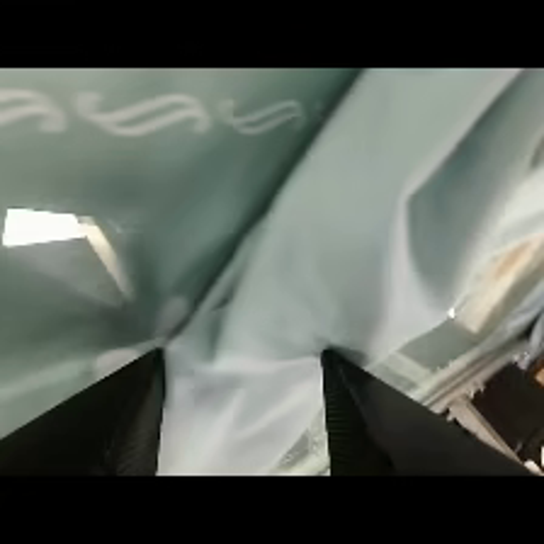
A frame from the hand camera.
point (81, 105) depth value ... 4.4 in
point (42, 202) depth (from camera) ... 4.6 in
point (501, 394) depth from viewpoint ... 26.2 in
point (44, 98) distance from lens ... 4.2 in
camera-nearest of point (122, 185) and point (42, 117) ... Point (42, 117)
camera depth of point (25, 163) ... 4.4 in
range point (81, 105) to point (42, 117) ... 0.3 in
